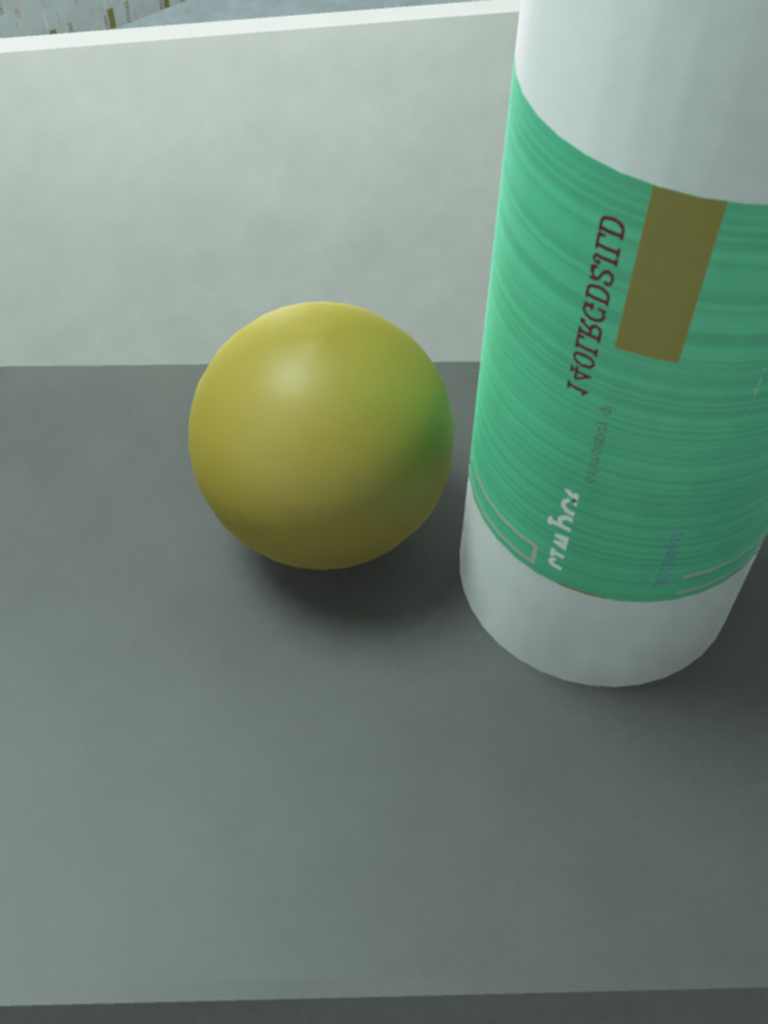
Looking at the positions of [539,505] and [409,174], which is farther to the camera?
[409,174]

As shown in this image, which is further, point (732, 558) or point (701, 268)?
point (732, 558)

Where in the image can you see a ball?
(321, 435)

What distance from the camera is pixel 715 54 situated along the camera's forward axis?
0.152 metres

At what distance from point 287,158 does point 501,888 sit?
77.8cm

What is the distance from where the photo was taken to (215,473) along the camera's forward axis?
0.269 metres

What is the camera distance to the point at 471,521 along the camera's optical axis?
0.918ft

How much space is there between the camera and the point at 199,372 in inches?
13.98

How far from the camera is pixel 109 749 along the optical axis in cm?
27.3

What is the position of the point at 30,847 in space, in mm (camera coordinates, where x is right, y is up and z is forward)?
(-83, -79, 257)

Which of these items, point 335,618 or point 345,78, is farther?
point 345,78

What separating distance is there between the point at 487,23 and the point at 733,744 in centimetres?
73.0

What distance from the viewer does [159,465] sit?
1.085 ft

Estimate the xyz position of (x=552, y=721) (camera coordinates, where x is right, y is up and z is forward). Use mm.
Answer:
(43, -53, 279)

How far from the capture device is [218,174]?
3.021ft

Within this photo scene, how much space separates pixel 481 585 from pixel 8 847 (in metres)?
0.132

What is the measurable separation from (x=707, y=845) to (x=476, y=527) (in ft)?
0.308

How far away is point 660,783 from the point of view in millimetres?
269
